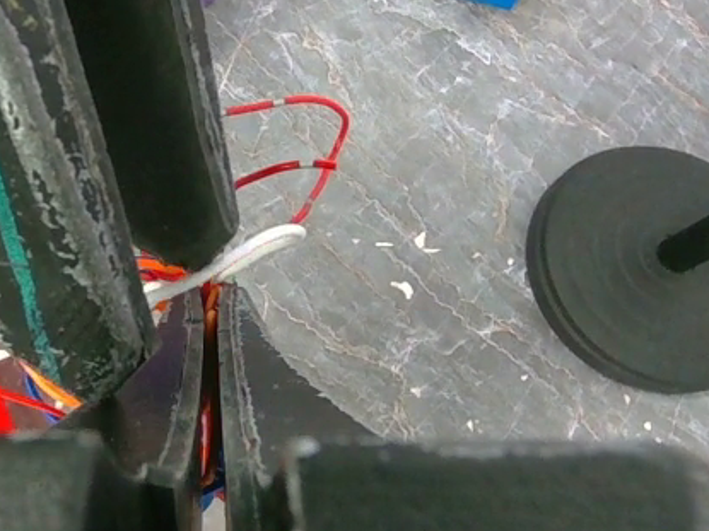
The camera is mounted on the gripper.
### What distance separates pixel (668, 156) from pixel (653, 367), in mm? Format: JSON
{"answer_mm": 102}

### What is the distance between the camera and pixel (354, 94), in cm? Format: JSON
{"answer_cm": 37.3}

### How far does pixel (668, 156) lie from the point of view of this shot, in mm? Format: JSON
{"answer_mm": 374}

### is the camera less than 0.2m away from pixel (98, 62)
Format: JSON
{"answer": true}

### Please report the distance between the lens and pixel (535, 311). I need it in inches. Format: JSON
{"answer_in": 14.1}

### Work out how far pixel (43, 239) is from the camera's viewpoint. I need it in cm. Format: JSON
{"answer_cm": 7.0}

